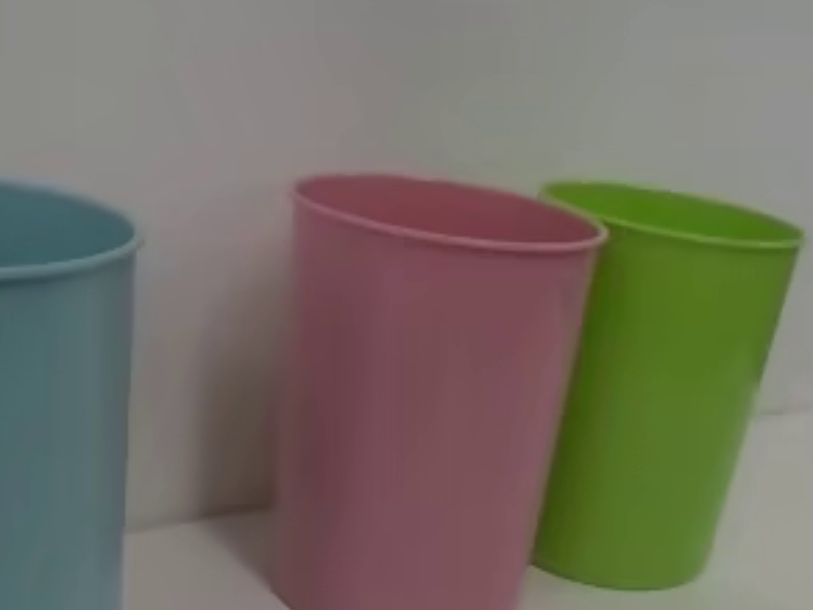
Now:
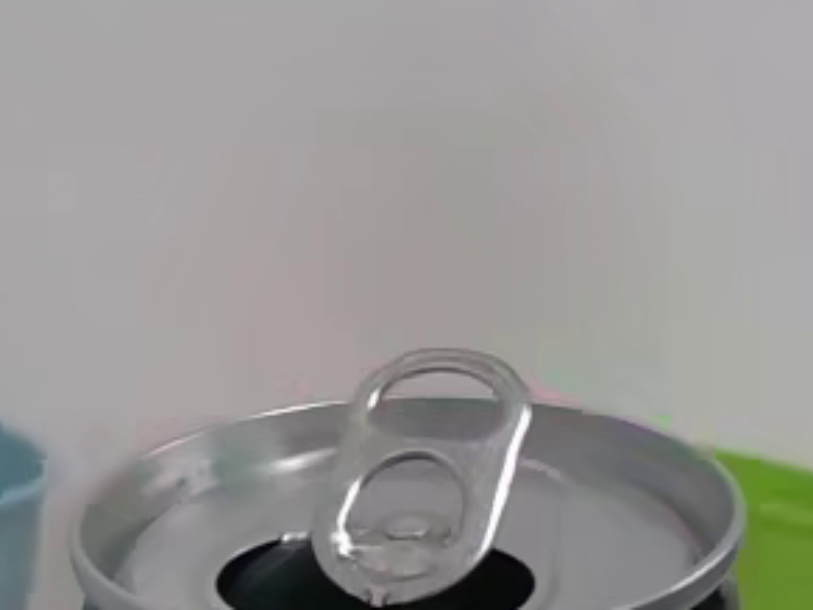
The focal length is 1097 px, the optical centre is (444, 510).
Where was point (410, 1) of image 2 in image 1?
out of view
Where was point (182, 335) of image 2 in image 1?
[191, 116]
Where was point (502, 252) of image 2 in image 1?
[450, 23]
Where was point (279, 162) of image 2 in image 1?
out of view
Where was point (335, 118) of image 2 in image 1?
out of view
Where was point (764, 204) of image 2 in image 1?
out of view
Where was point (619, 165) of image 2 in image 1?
out of view
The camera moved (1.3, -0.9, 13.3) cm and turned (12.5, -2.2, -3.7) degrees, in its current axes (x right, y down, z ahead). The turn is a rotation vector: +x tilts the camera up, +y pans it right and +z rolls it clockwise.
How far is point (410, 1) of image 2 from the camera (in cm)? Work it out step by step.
Same point in image 1: out of view, so can't triangulate
Depth: about 48.3 cm
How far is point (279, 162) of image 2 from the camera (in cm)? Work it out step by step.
Same point in image 1: out of view, so can't triangulate
Depth: about 47.7 cm
